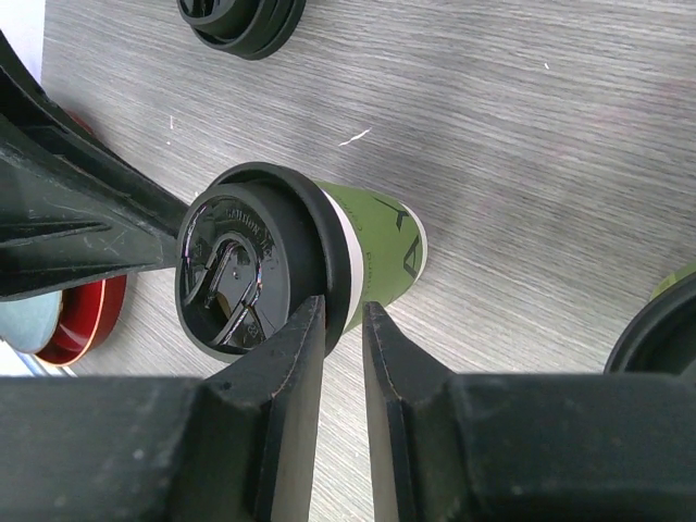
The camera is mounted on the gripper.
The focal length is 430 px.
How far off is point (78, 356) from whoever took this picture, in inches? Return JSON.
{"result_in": 17.7}
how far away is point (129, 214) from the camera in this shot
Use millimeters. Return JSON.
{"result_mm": 173}
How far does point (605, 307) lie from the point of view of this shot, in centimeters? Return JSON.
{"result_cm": 20.5}
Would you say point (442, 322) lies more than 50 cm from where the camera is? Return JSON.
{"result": false}
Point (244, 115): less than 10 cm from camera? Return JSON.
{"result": false}
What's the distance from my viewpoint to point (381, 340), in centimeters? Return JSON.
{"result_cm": 10.3}
